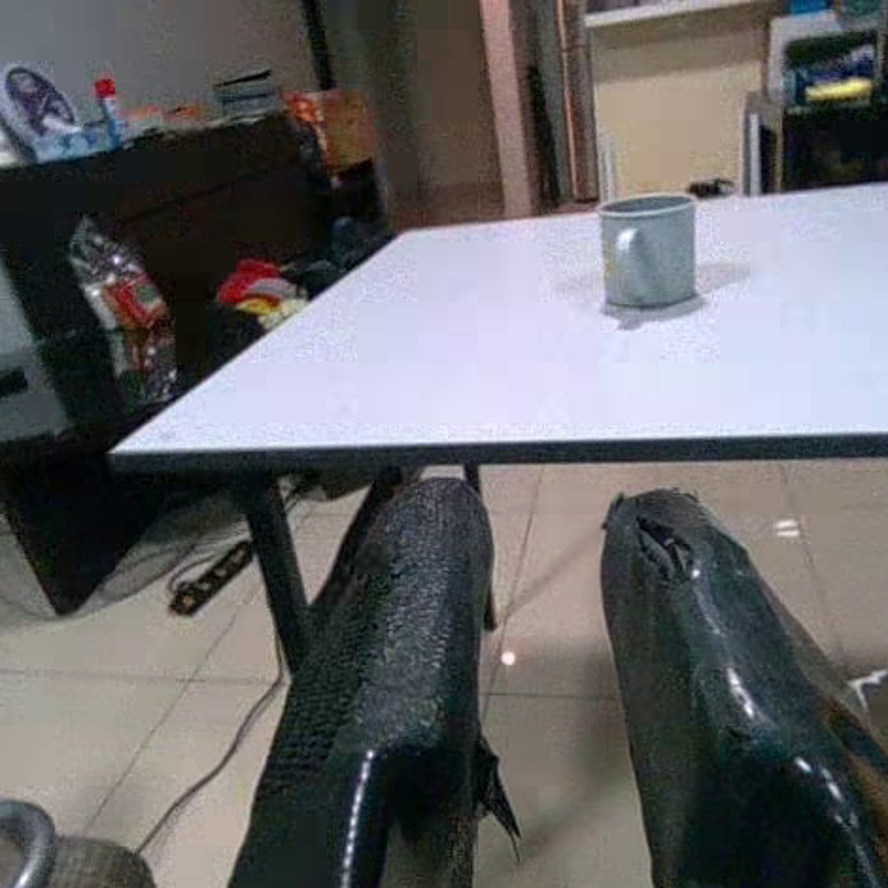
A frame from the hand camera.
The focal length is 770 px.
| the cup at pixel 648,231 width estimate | 3.0 inches |
